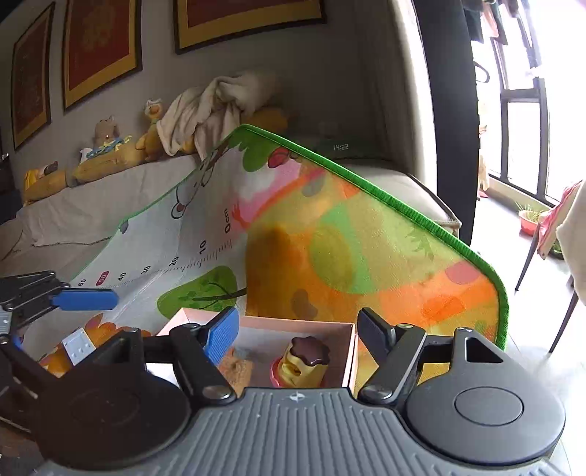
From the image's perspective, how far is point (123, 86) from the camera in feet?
3.400

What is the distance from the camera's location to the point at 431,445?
1.47 inches

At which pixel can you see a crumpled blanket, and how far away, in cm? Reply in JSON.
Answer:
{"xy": [216, 106], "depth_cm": 82.4}

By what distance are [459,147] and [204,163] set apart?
796 millimetres

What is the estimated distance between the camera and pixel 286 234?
34.9 centimetres

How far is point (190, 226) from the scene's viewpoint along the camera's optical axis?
0.598m

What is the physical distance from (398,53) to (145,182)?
1.022 m

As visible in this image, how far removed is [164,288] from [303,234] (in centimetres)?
31.1

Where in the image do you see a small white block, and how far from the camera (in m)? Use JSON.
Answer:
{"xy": [78, 346], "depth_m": 0.295}

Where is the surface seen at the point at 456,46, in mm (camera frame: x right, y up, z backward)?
(530, 660, -602)

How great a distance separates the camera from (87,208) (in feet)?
3.547

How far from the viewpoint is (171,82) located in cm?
101.8

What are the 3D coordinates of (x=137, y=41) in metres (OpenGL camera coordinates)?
(-0.818, 1.060, -0.928)

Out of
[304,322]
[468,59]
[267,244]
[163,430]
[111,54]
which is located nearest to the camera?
[163,430]

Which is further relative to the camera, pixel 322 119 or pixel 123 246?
pixel 322 119

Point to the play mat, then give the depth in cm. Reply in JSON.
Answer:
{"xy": [366, 256], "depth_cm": 28.8}

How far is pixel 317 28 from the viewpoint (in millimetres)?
869

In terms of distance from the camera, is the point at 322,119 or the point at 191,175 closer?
the point at 191,175

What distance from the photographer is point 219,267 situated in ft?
1.551

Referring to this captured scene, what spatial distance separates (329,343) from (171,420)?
0.211 metres

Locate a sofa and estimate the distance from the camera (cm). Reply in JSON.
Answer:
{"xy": [92, 205], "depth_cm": 107.3}
